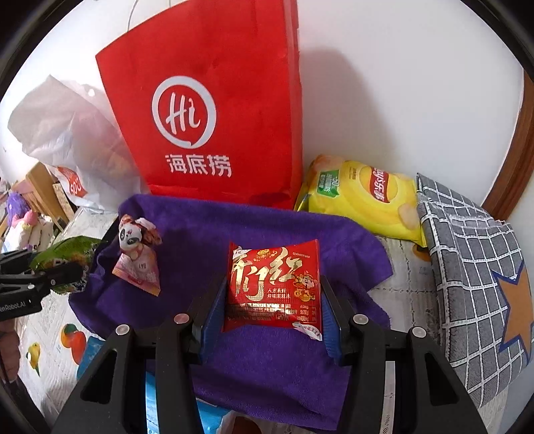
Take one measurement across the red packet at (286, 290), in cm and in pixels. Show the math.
Actual span: about 4.7 cm
Edges: (228, 290), (320, 290)
Span in pixels = 320 - 228 = 92 px
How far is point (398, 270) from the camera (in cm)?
21.0
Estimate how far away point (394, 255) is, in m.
0.224
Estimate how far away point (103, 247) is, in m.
0.225
